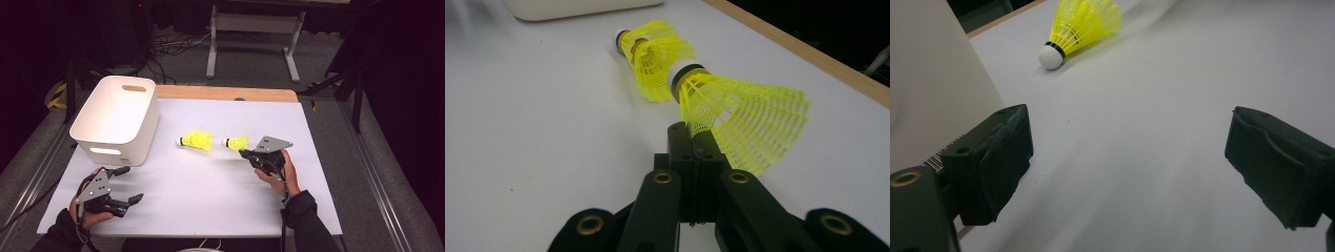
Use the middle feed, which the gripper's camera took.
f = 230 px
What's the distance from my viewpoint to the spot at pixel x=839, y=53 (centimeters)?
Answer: 148.1 cm
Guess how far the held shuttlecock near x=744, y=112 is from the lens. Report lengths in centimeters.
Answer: 13.4 cm
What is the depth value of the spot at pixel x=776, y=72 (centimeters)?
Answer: 29.4 cm
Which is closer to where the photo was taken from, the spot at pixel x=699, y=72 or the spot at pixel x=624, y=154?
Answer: The spot at pixel x=699, y=72
